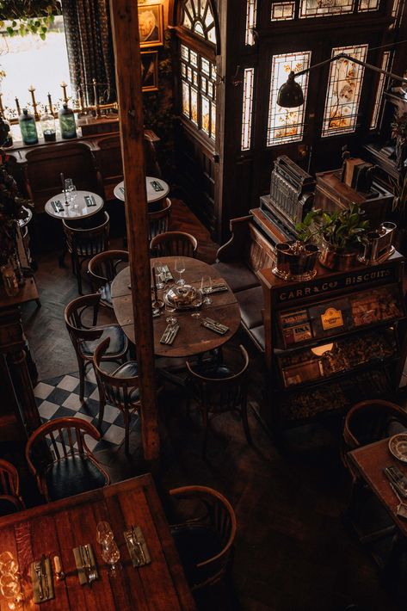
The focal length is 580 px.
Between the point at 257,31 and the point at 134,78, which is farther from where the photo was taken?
the point at 257,31

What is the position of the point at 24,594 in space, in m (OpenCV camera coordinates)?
(-0.94, 1.52, 3.05)

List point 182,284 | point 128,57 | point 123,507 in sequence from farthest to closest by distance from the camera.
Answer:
point 182,284 > point 123,507 > point 128,57

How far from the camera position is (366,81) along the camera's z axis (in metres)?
7.26

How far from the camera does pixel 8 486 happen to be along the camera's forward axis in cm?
461

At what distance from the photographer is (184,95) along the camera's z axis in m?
7.78

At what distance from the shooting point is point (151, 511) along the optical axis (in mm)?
3461

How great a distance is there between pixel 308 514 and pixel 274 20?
198 inches

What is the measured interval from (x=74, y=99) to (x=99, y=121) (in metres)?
0.53

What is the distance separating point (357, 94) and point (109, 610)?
6519mm

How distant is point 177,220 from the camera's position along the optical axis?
8117 millimetres

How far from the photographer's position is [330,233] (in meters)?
4.39

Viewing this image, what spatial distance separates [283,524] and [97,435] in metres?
1.58

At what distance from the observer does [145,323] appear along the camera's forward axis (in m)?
3.74

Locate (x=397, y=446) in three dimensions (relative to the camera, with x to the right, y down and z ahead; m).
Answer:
(1.33, 0.96, 3.96)

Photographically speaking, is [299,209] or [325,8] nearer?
[299,209]

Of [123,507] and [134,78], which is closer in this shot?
[134,78]

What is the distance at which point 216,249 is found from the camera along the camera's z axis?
749cm

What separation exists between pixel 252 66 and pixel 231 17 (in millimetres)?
598

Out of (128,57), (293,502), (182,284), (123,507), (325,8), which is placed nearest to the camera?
(128,57)

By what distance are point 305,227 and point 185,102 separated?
410cm

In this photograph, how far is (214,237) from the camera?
7641 millimetres

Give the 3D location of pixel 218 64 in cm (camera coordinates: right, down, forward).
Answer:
(17, -265, 639)
